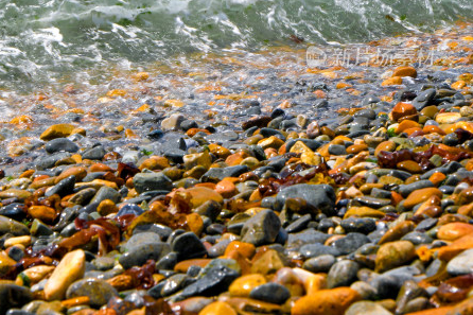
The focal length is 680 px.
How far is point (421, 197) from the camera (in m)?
3.858
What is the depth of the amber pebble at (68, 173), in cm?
506.4
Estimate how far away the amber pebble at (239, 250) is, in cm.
343.8
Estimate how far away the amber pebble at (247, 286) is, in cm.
292.1
